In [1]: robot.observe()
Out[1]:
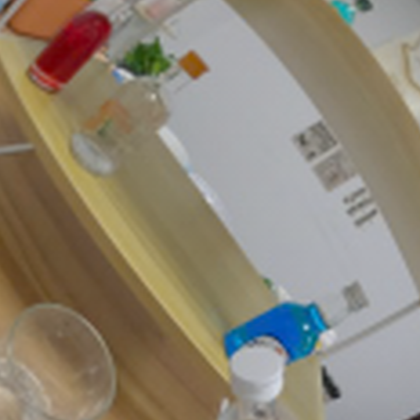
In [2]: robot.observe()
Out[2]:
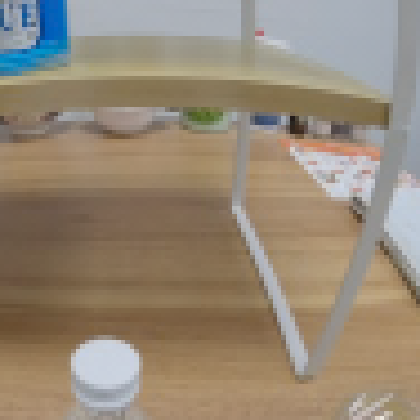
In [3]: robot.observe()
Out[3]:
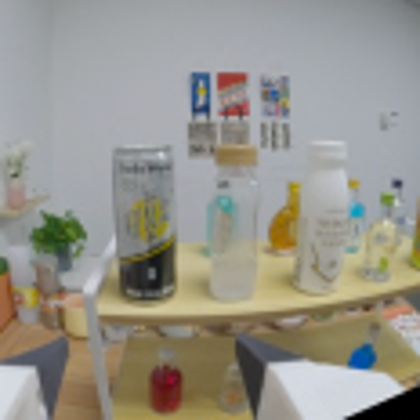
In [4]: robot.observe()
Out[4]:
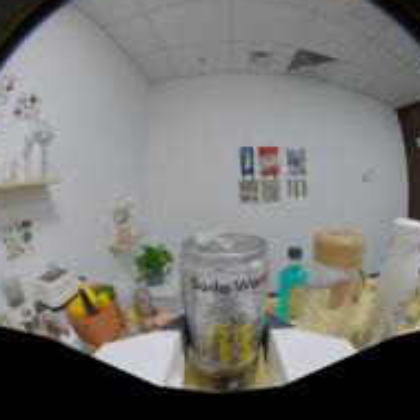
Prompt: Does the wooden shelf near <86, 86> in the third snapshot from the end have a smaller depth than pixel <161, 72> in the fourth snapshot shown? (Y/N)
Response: Y.

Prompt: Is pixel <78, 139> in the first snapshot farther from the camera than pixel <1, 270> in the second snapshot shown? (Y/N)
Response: N.

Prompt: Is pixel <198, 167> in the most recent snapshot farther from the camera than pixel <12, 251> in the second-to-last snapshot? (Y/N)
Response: Y.

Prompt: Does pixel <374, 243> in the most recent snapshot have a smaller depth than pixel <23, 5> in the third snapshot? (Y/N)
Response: N.

